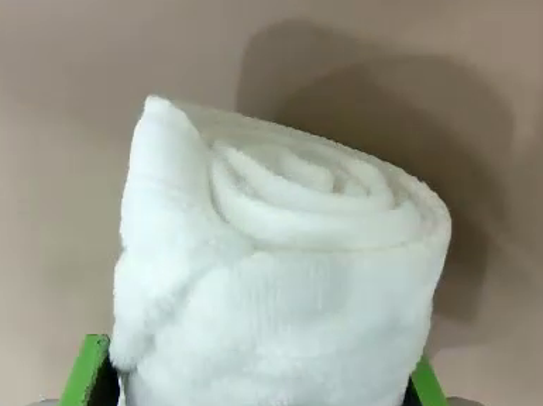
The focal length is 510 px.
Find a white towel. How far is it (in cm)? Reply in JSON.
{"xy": [282, 261], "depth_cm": 9.8}
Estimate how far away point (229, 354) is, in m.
0.104
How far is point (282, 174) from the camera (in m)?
0.111
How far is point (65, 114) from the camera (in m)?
0.194
